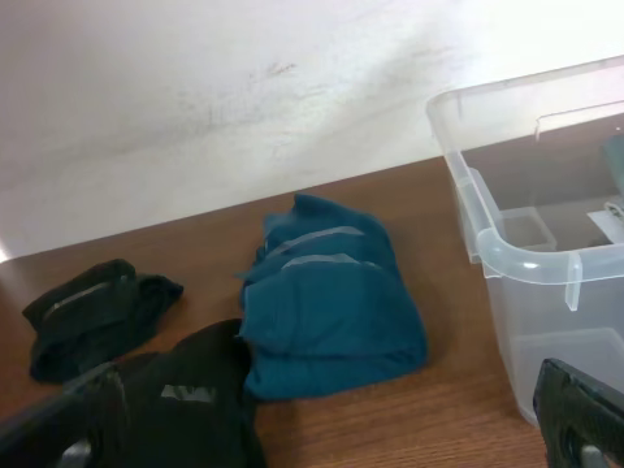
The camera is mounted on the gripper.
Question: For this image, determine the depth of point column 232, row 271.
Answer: 49.2 centimeters

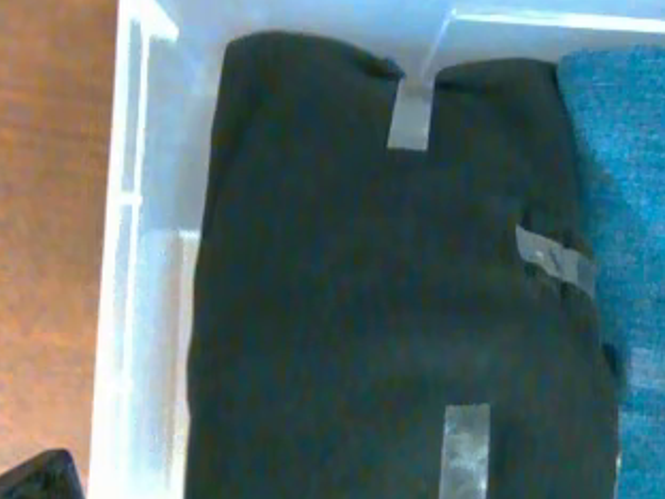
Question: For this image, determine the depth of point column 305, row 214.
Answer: 20.5 centimeters

